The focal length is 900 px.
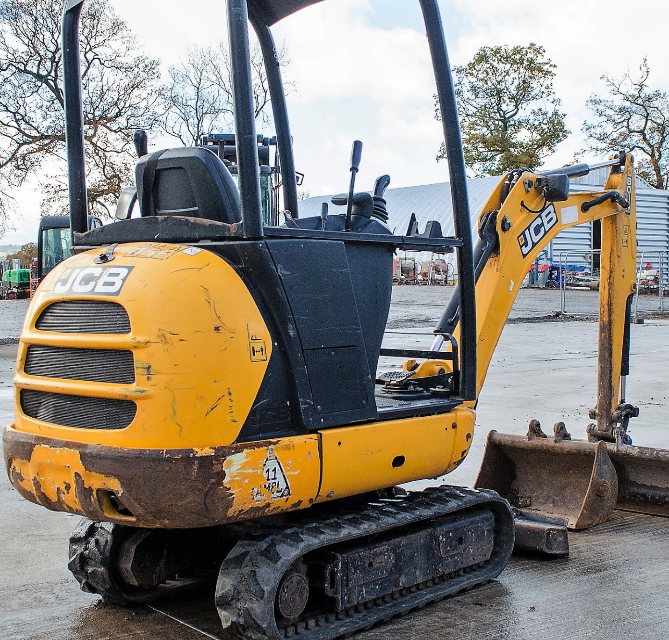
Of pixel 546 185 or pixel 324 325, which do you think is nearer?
pixel 324 325

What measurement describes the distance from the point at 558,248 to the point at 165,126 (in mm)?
32264

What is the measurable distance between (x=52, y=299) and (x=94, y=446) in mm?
659

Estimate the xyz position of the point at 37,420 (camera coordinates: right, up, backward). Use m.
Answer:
(-1.21, -0.41, -3.67)

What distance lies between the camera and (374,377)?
403cm

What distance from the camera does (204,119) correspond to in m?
7.64

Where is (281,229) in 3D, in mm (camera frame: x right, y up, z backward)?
(-208, 353, -3516)

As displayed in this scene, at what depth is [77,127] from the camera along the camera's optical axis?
4260 millimetres

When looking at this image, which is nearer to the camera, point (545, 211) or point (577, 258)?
point (545, 211)

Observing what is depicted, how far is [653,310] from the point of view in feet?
93.0

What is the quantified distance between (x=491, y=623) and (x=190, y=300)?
6.34ft

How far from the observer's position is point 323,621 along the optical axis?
12.3 feet

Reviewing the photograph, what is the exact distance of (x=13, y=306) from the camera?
30.0 m

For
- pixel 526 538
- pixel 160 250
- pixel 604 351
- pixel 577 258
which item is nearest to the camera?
pixel 160 250

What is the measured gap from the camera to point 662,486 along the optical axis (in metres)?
5.70

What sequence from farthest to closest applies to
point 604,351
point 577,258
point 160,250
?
point 577,258 → point 604,351 → point 160,250

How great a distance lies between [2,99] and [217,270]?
2991 cm

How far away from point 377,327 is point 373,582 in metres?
1.09

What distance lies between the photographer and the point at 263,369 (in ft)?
11.2

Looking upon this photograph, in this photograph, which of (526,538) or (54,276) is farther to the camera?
(526,538)

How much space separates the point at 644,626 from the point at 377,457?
1356mm

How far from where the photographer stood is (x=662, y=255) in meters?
41.0

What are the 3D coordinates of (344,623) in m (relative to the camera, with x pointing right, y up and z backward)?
(0.04, -1.24, -3.75)
